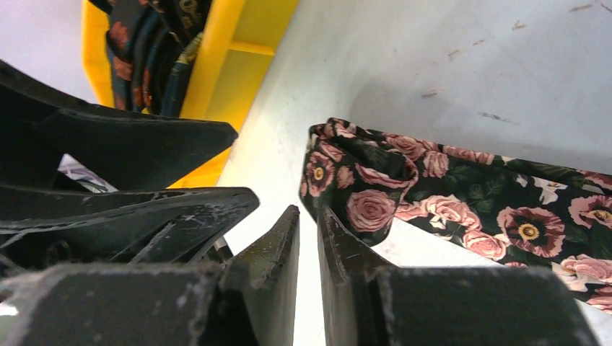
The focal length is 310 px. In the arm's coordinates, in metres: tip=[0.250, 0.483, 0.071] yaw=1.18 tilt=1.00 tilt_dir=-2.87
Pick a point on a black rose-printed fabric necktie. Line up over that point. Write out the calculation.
Black rose-printed fabric necktie: at (521, 210)
Where the gripper would land: (374, 190)
Gap right in the picture: about 0.078 m
Gap up in the picture: about 0.005 m, after correcting for the viewing angle (in raw pixels, the point is below the landing spot)
Picture right, in the arm's axes = (cos(yaw), sin(yaw)) = (cos(1.18), sin(1.18)) = (0.381, 0.925)
Picture up, in the arm's axes = (-sin(yaw), cos(yaw)) = (-0.925, 0.381)
Move = gap right * picture right + gap up * picture up = 0.078 * (0.381, 0.925) + 0.005 * (-0.925, 0.381) = (0.025, 0.074) m
Target = tip + move = (0.250, 0.483) + (0.025, 0.074) = (0.275, 0.557) m
Length of the move = sqrt(0.025^2 + 0.074^2) = 0.078 m
Lined up before moving (within 0.02 m)? 0.078 >= 0.02, so no
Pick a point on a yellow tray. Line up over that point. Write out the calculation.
Yellow tray: at (247, 23)
Where the gripper would land: (374, 190)
Gap right in the picture: about -0.061 m
Gap up in the picture: about 0.101 m
Picture right, in the arm's axes = (cos(yaw), sin(yaw)) = (cos(1.18), sin(1.18)) = (0.381, 0.925)
Picture up, in the arm's axes = (-sin(yaw), cos(yaw)) = (-0.925, 0.381)
Move = gap right * picture right + gap up * picture up = -0.061 * (0.381, 0.925) + 0.101 * (-0.925, 0.381) = (-0.117, -0.018) m
Target = tip + move = (0.250, 0.483) + (-0.117, -0.018) = (0.133, 0.465) m
Length of the move = sqrt((-0.117)^2 + (-0.018)^2) = 0.118 m
Lined up before moving (within 0.02 m)? 0.118 >= 0.02, so no
